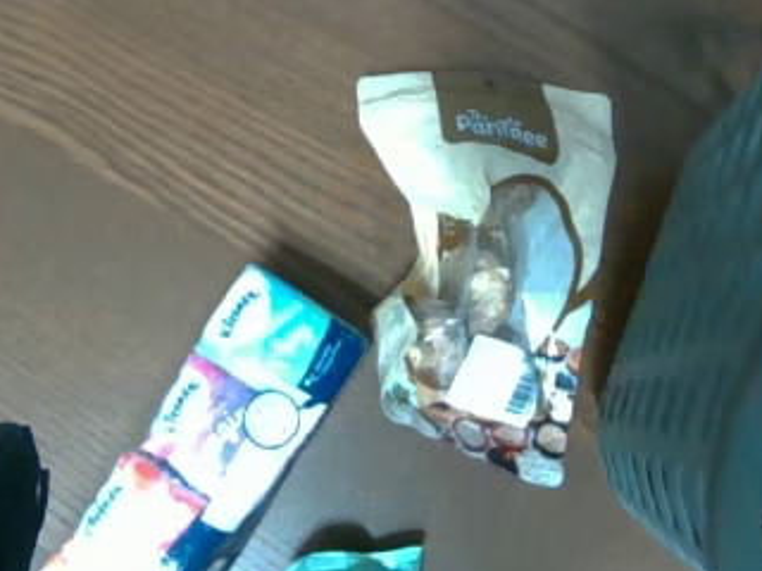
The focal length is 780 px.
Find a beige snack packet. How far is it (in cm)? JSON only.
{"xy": [491, 143], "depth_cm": 41.5}
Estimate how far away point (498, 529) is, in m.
0.41
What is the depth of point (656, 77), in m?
0.48
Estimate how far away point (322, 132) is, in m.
0.47
